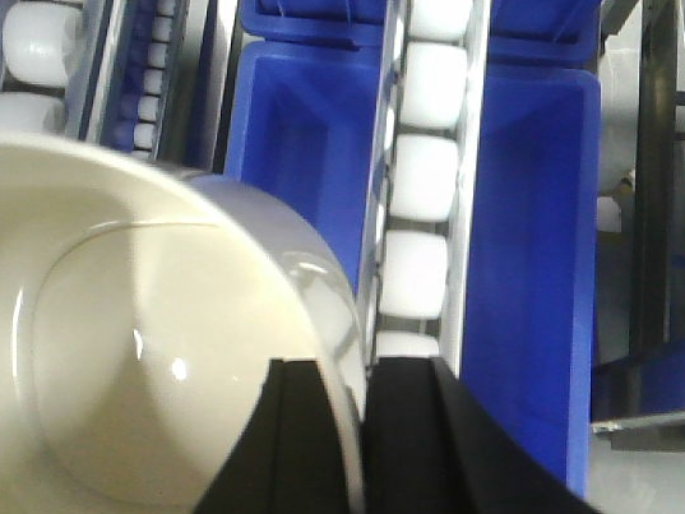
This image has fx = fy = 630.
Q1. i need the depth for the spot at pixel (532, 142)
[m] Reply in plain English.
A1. 0.706 meters.

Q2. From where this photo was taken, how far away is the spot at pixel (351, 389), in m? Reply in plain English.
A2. Estimated at 0.106 meters.

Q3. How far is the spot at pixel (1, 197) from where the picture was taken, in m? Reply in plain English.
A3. It's 0.134 meters away.

